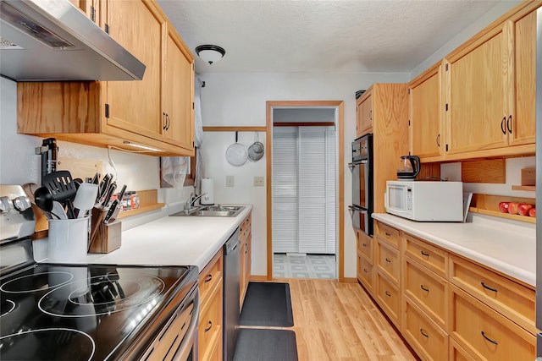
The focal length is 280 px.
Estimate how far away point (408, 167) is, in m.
2.389
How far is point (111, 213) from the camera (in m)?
1.197
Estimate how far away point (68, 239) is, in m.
1.029
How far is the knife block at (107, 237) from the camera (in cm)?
116.5
